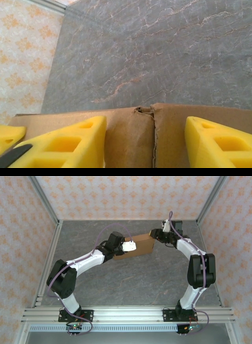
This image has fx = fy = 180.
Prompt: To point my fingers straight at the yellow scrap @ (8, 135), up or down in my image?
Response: down

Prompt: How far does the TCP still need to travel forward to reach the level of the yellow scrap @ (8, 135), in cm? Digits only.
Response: 6.6

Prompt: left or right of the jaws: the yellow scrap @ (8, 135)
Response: left

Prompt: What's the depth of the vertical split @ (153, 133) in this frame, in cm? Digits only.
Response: 8.3

